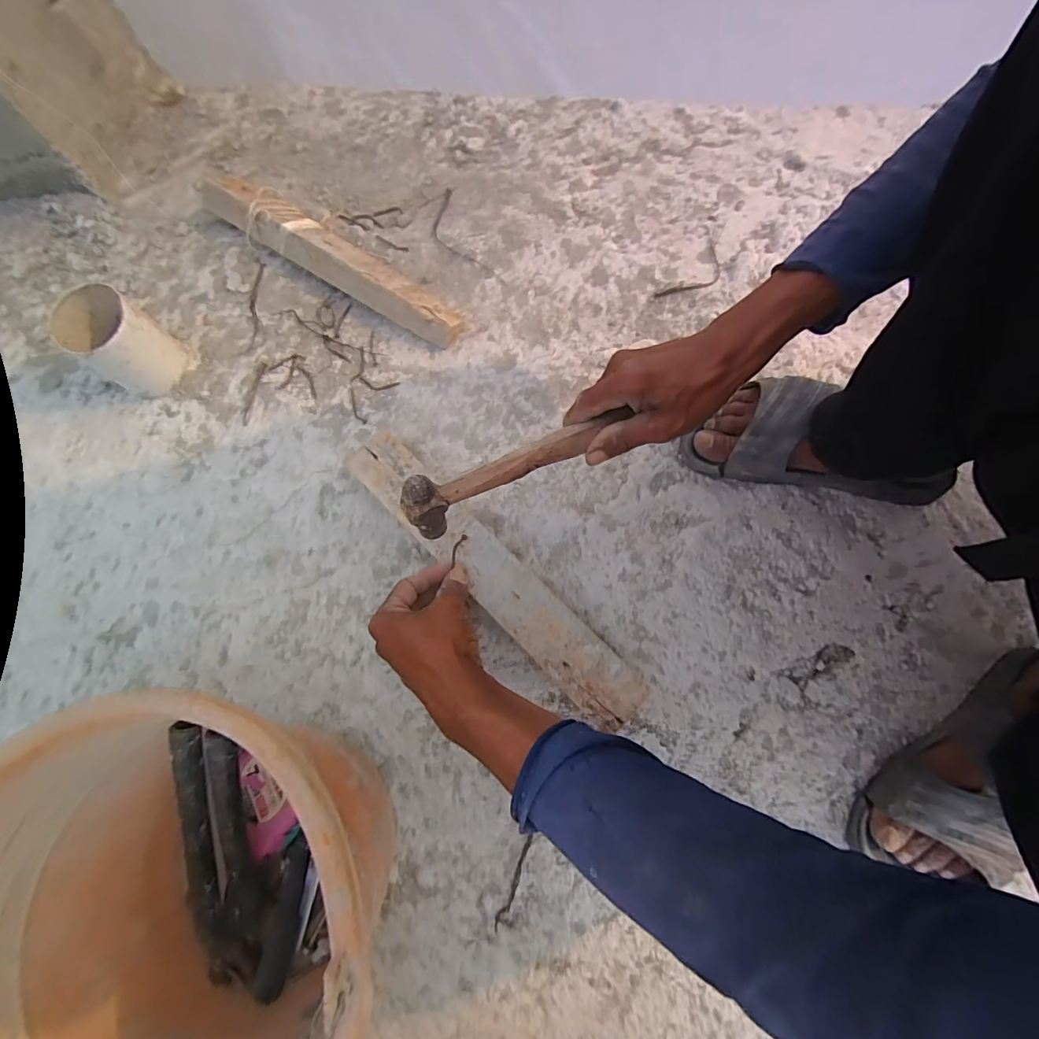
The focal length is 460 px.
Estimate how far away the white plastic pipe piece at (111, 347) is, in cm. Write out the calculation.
Edges: (60, 299), (174, 387)
Real size ≈ 14.3 cm
Size in the image = √((174 - 60)² + (387 - 299)²) = 144 px
Distance = focal length · real size / size in the image = 460 · 14.3 / 144 = 45.7 cm
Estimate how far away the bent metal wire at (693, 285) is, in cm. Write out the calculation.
Edges: (653, 299), (713, 241)
Real size ≈ 9.6 cm
Size in the image = √((713 - 653)² + (299 - 241)²) = 83 px
Distance = focal length · real size / size in the image = 460 · 9.6 / 83 = 53.2 cm
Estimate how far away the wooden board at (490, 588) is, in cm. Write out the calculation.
Edges: (357, 448), (635, 716)
Real size ≈ 36.7 cm
Size in the image = √((635 - 357)² + (716 - 448)²) = 386 px
Distance = focal length · real size / size in the image = 460 · 36.7 / 386 = 43.7 cm
